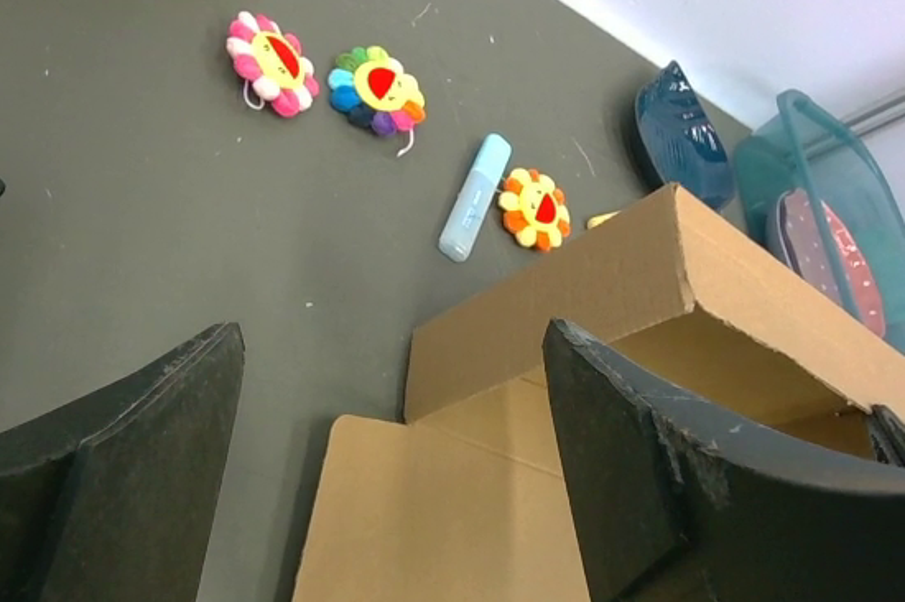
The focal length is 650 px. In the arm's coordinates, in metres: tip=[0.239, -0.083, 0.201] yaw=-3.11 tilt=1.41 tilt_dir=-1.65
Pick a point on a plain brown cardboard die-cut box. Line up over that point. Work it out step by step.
Plain brown cardboard die-cut box: at (441, 541)
Going straight down, the gripper lands at: (157, 464)
Gap right in the picture ~ 0.160 m
Gap up in the picture ~ -0.024 m
Picture right, in the arm's axes = (cos(yaw), sin(yaw)) = (cos(-3.11), sin(-3.11)) = (-1.000, -0.032)
Picture up, in the arm's axes = (-sin(yaw), cos(yaw)) = (0.032, -1.000)
Move = gap right * picture right + gap up * picture up = 0.160 * (-1.000, -0.032) + (-0.024) * (0.032, -1.000) = (-0.161, 0.019) m
Target = tip + move = (0.239, -0.083) + (-0.161, 0.019) = (0.078, -0.064) m
Length of the move = sqrt((-0.161)**2 + 0.019**2) = 0.162 m
Lined up already (within 0.02 m)? 0.162 >= 0.02, so no
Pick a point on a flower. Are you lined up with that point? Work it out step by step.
Flower: at (270, 63)
Going straight down, the gripper lands at: (157, 464)
Gap right in the picture ~ 0.018 m
Gap up in the picture ~ 0.231 m
Picture right, in the arm's axes = (cos(yaw), sin(yaw)) = (cos(-3.11), sin(-3.11)) = (-1.000, -0.032)
Picture up, in the arm's axes = (-sin(yaw), cos(yaw)) = (0.032, -1.000)
Move = gap right * picture right + gap up * picture up = 0.018 * (-1.000, -0.032) + 0.231 * (0.032, -1.000) = (-0.011, -0.232) m
Target = tip + move = (0.239, -0.083) + (-0.011, -0.232) = (0.228, -0.315) m
Length of the move = sqrt((-0.011)**2 + (-0.232)**2) = 0.232 m
Lined up (within 0.02 m)? 0.232 >= 0.02, so no
